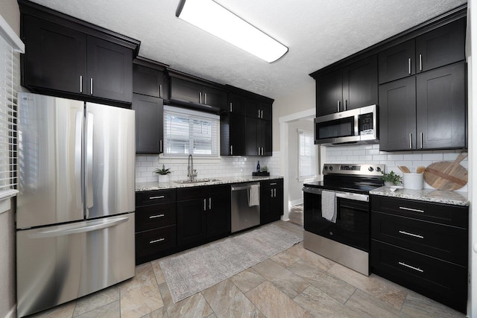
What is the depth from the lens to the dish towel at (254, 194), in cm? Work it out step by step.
Edge pixels: (254, 184), (254, 206)
Real span across the view ≈ 39.7 cm
Span in the image = 206 - 184 = 22 px
Focal length ≈ 180 px
Depth = focal length × real span / span in the image = 180 × 39.7 / 22 = 324.8 cm
